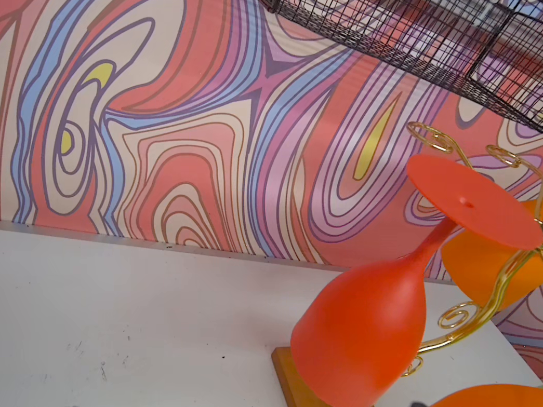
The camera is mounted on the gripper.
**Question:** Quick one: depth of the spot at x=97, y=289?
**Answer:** about 45.6 cm

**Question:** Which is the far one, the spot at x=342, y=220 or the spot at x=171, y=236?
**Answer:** the spot at x=342, y=220

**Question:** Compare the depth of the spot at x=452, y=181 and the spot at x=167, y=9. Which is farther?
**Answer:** the spot at x=167, y=9

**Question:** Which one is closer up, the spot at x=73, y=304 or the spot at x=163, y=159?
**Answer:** the spot at x=73, y=304

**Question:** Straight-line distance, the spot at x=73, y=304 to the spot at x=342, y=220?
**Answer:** about 49.7 cm

